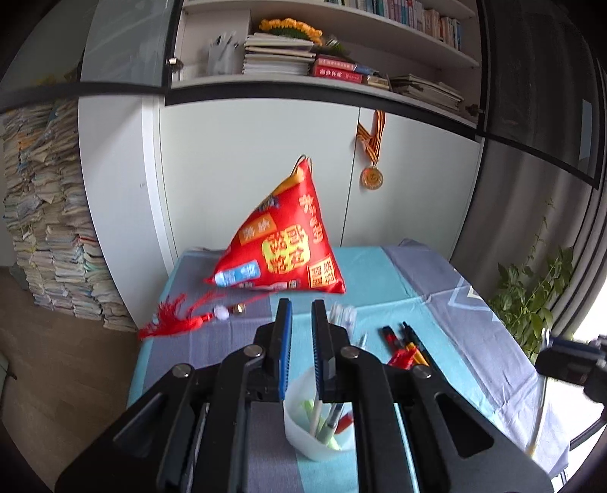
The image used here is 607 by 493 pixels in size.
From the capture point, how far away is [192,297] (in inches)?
12.75

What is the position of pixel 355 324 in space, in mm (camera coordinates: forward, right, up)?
(311, 72, -108)

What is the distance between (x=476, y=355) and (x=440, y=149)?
626 mm

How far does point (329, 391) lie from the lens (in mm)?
65

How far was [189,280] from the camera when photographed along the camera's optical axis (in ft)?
1.170

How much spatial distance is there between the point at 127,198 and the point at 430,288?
0.724m

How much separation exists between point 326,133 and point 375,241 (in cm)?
38.4

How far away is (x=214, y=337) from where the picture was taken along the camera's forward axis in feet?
0.883

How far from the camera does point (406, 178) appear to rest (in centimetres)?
64.7

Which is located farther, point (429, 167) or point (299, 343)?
point (429, 167)

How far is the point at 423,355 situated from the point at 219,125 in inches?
24.29

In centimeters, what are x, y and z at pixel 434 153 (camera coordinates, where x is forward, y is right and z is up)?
(61.6, 41.6, 30.0)

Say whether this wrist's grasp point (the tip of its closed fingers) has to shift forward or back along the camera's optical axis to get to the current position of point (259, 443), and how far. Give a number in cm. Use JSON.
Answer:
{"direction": "forward", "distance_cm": 3.1}

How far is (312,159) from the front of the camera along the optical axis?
0.575m

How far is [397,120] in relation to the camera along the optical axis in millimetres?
549

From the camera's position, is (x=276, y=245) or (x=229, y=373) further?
(x=276, y=245)

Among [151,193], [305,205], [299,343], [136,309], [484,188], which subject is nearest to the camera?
[299,343]

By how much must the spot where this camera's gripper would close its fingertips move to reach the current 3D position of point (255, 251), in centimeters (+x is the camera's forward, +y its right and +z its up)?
(15.3, -6.1, 3.0)

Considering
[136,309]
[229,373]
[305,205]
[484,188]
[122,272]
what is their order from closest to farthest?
[229,373]
[305,205]
[122,272]
[136,309]
[484,188]

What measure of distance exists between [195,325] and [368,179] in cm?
55.7

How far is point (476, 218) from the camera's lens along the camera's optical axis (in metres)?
0.761

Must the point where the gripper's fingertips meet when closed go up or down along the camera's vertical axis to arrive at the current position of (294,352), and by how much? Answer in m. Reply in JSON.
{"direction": "down", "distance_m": 0.094}

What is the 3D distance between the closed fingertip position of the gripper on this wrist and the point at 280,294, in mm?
229

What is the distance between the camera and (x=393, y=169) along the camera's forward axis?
0.626 meters

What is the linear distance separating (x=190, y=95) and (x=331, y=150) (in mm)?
400

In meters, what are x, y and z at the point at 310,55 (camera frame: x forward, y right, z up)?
(0.468, 0.016, 0.515)
